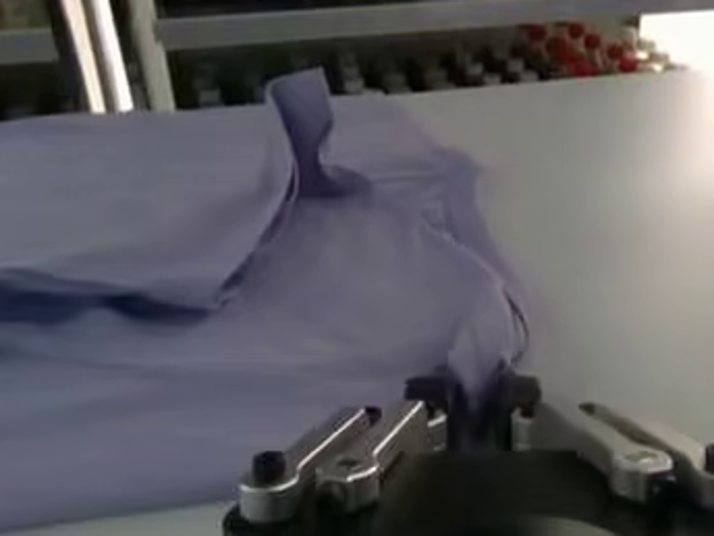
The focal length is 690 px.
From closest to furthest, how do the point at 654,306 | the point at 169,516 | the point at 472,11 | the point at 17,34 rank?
the point at 169,516
the point at 654,306
the point at 17,34
the point at 472,11

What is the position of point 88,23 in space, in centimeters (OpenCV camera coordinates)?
(-28.9, -26.6, 78.6)

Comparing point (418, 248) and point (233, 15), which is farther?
point (233, 15)

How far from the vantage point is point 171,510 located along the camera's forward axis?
22.1 centimetres

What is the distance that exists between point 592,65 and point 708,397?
0.923 m

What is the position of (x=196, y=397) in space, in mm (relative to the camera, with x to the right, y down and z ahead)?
(-55, 45, 254)

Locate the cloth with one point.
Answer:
(98, 298)

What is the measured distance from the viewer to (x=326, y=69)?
3.284 ft

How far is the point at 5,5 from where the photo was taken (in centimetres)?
82.0

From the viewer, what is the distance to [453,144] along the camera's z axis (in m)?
0.355

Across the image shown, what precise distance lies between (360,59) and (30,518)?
3.143ft

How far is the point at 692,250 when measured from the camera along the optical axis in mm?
276

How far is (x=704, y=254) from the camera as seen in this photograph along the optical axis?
27.5 cm

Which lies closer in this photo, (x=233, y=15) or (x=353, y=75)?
(x=233, y=15)

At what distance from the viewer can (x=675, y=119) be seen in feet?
1.265

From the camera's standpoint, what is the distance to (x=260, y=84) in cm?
100.2

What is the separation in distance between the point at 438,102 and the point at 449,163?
0.075 meters

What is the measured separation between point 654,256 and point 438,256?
0.091m
